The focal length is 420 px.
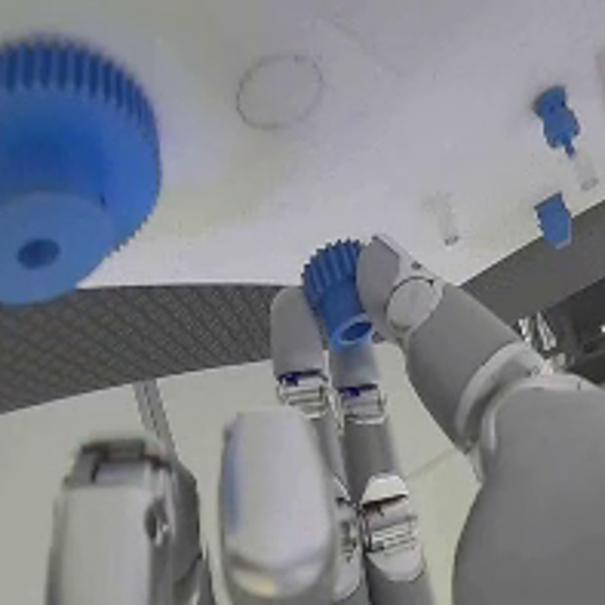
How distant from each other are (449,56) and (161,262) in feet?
0.385

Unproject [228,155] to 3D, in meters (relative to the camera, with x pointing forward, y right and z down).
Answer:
(0.129, -0.023, -0.036)

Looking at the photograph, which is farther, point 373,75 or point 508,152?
point 508,152

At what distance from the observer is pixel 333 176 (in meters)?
0.157

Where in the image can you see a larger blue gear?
(35, 167)

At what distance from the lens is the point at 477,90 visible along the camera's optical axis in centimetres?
13.2

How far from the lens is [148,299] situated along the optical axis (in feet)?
0.637

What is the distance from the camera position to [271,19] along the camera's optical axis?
9.4 centimetres

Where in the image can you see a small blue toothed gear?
(333, 287)

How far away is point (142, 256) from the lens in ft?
0.515

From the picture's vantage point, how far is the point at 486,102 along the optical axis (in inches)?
5.46

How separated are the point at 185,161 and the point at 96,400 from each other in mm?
769

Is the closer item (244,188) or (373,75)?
(373,75)

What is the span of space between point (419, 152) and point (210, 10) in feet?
0.313

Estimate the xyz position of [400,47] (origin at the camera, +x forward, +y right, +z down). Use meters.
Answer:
(0.110, 0.023, -0.058)

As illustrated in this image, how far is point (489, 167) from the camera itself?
7.09 inches

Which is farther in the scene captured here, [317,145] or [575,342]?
[575,342]

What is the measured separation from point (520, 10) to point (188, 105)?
0.298 ft

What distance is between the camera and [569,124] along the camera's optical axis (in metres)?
0.134
